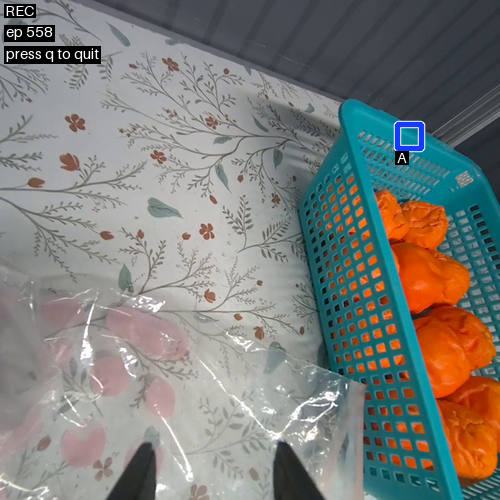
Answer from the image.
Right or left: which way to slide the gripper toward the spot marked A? Right
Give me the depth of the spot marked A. ~33.2 cm
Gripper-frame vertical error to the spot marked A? Up by 6.4 cm
